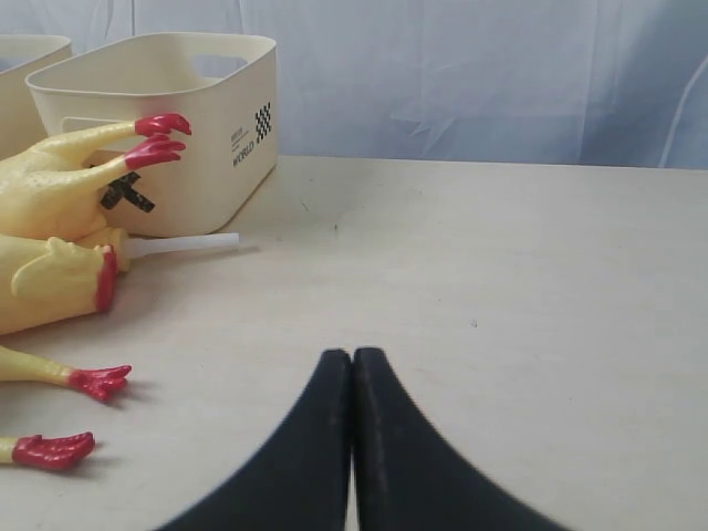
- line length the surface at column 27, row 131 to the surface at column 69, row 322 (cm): 23
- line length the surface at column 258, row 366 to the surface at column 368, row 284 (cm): 12
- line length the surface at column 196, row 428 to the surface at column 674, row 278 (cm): 39
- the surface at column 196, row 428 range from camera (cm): 33
